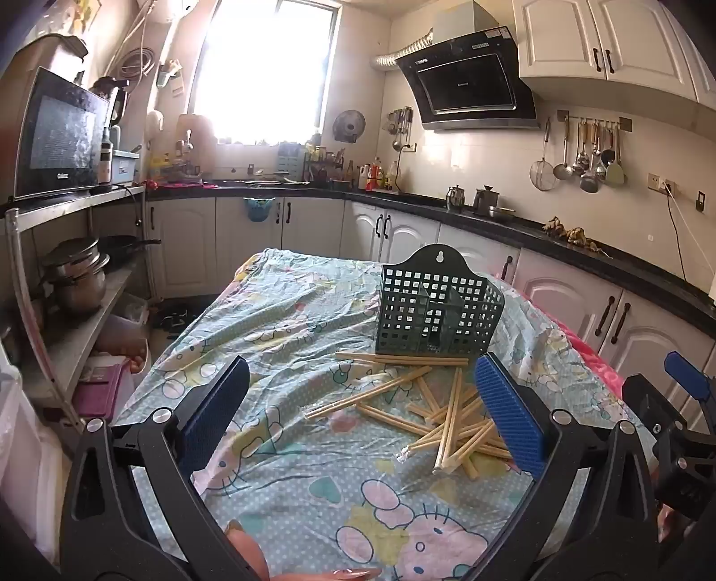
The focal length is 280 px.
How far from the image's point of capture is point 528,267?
2.611ft

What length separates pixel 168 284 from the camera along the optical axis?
1.35m

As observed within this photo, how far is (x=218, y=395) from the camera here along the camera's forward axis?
7.6 cm

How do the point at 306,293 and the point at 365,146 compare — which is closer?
the point at 306,293

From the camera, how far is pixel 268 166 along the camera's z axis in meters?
1.92

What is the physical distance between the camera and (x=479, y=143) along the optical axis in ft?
4.73

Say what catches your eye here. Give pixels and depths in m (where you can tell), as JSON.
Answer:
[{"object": "dark green perforated utensil holder", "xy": [439, 308], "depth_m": 0.360}, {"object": "microwave", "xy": [58, 138]}, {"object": "cartoon-print tablecloth", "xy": [291, 322], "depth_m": 0.459}]

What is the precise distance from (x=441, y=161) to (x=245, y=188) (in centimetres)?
130.4

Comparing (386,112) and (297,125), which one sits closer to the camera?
(297,125)

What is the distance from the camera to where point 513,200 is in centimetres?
131.3

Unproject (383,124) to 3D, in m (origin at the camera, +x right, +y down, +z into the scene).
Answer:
(0.236, -1.441, 2.183)

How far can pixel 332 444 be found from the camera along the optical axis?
239mm

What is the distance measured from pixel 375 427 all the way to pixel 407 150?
2.17 metres

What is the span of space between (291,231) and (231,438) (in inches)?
60.70

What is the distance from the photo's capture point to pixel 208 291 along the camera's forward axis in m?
1.51

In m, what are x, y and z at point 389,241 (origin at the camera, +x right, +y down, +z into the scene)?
(0.170, -0.229, 1.445)

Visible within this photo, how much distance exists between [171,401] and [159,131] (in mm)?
1904

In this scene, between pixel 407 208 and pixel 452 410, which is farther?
pixel 407 208
